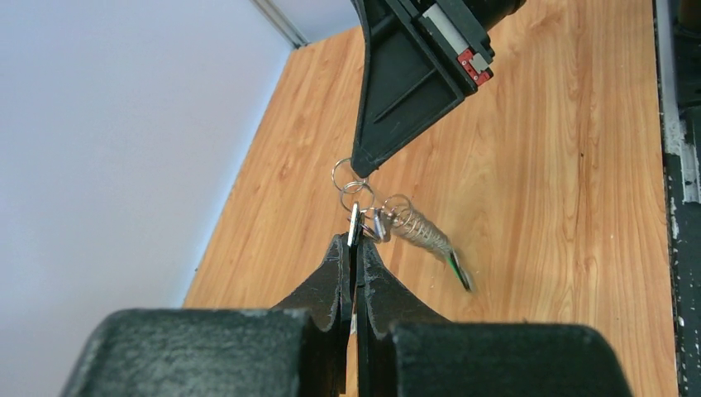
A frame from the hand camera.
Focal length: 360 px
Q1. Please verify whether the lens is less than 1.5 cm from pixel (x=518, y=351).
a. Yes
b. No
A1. b.

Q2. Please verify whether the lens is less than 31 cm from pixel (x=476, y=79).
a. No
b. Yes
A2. b.

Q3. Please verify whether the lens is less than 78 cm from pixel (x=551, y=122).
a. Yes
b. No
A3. a.

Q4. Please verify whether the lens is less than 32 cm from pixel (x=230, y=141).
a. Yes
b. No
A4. b.

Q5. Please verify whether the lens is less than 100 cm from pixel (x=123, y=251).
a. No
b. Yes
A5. b.

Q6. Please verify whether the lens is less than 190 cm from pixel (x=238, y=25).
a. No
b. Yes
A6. b.

